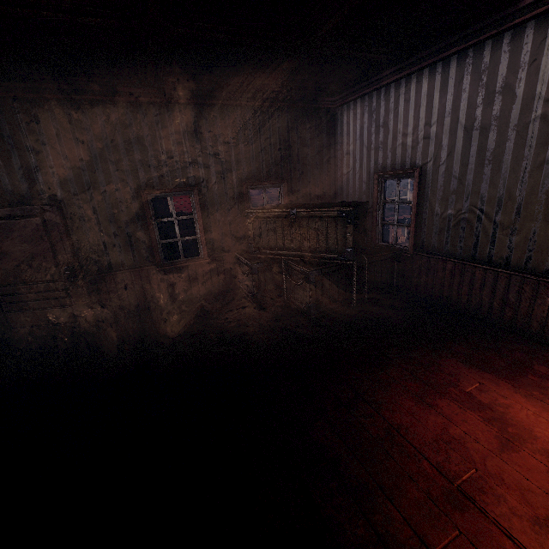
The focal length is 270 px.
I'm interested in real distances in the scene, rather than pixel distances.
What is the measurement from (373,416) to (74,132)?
601 centimetres

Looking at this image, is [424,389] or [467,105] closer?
[424,389]

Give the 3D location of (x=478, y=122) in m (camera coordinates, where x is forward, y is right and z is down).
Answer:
(3.78, 2.81, -2.10)

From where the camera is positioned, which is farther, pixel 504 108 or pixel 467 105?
pixel 467 105

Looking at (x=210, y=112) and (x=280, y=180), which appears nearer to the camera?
(x=210, y=112)

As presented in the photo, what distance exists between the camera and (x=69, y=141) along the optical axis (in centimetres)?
457

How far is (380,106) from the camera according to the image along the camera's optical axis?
17.0 feet

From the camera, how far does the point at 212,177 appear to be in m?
5.63

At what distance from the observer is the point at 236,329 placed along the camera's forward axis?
14.8 feet

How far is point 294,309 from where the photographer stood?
5078mm

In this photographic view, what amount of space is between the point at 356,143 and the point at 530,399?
207 inches

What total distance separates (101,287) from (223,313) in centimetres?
242

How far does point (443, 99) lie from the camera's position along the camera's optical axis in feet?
13.6

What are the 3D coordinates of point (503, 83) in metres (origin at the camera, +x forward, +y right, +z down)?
(3.45, 2.88, -2.40)

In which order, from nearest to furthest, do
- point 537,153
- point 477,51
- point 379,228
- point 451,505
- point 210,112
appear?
1. point 451,505
2. point 537,153
3. point 477,51
4. point 210,112
5. point 379,228

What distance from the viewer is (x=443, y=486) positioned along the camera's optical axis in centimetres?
204

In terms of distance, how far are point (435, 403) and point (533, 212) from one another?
2.71 m

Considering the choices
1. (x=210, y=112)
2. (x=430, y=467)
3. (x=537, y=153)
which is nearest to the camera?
(x=430, y=467)

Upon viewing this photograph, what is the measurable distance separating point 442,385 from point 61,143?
6.51 metres

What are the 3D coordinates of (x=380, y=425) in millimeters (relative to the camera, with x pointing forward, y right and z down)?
(2582, 997, 1416)

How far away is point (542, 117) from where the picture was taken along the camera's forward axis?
3184 mm

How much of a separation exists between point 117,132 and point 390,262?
5.45m

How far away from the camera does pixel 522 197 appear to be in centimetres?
349
